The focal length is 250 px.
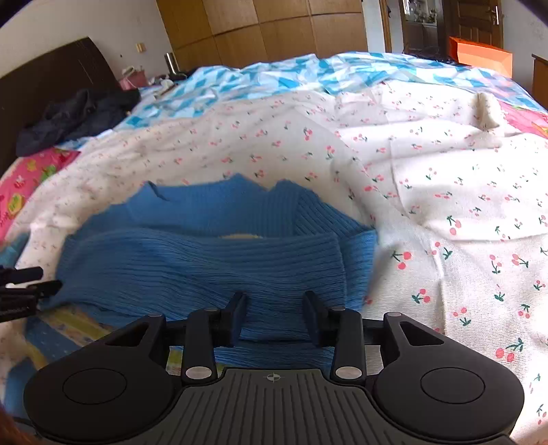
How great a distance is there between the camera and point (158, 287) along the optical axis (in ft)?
0.576

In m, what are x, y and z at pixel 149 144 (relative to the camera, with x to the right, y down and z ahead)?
(-0.274, -0.201, 0.484)

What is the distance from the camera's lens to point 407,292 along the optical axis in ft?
0.468

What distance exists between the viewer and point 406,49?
264.0 cm

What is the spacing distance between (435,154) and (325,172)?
12.2 cm

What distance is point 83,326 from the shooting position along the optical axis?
6.87 inches

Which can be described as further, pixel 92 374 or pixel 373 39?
pixel 373 39

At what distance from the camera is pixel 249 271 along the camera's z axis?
0.169 meters

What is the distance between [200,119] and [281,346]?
42.3 cm

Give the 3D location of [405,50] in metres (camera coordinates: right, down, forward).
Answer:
(1.906, -2.731, 2.631)

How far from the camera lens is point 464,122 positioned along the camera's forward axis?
0.944 ft

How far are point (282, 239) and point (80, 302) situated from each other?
194 millimetres

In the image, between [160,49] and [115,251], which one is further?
[160,49]

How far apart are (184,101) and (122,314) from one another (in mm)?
711

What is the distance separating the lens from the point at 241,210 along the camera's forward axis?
0.757 ft

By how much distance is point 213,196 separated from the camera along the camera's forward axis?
0.811 ft

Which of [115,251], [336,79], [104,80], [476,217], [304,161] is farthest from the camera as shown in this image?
[104,80]

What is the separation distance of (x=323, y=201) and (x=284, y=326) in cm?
13.4

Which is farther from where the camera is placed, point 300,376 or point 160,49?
point 160,49

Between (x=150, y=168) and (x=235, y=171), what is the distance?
18.3 cm

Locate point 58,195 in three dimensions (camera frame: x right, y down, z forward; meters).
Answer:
(-0.517, -0.097, 0.440)

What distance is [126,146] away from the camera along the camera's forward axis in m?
0.506

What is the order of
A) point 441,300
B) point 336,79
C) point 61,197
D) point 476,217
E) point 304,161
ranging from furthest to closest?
point 336,79 > point 61,197 > point 304,161 > point 476,217 > point 441,300
